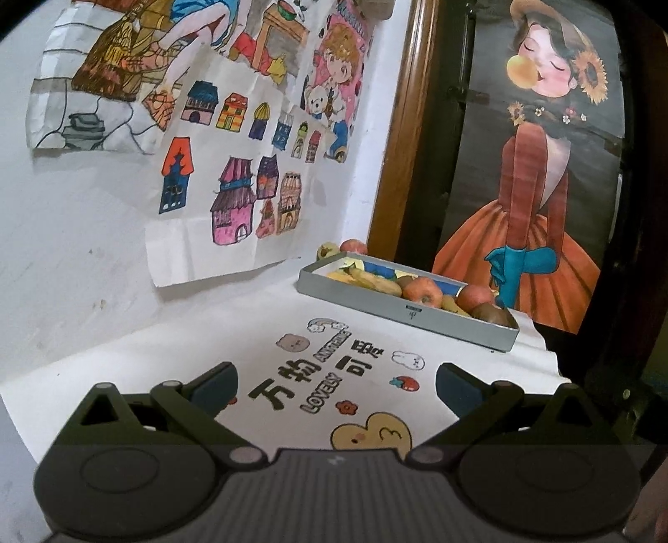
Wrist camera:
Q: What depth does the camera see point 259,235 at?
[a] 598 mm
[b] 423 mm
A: [b] 423 mm
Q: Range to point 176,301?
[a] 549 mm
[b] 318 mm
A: [b] 318 mm
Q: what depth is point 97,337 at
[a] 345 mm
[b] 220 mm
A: [b] 220 mm
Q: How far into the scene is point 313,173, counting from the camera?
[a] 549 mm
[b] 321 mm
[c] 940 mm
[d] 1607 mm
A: [a] 549 mm
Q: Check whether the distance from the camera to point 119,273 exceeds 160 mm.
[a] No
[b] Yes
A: [b] Yes
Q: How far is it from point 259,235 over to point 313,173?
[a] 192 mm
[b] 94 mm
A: [a] 192 mm
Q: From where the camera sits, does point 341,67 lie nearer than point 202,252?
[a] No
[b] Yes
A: [a] No
